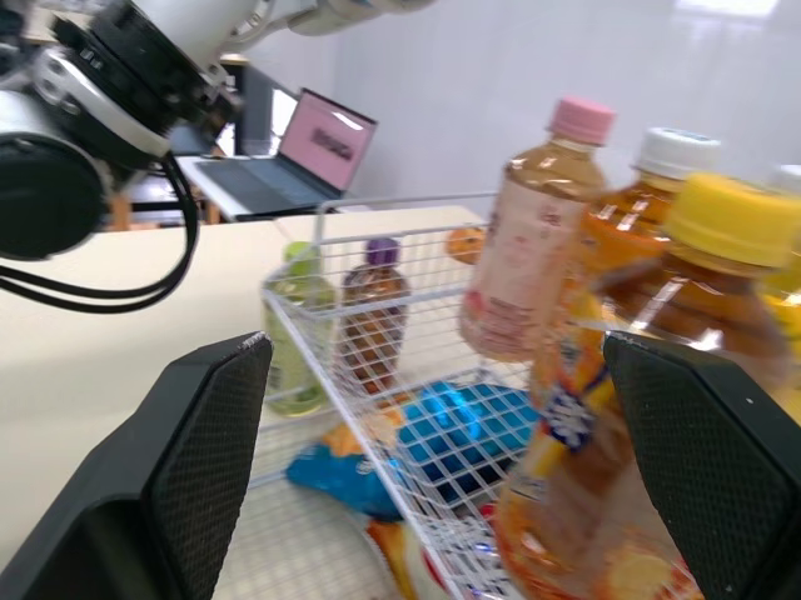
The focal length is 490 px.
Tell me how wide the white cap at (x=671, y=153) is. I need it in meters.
0.019
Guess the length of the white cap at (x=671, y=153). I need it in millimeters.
30
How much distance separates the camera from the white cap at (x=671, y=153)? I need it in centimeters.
20.3
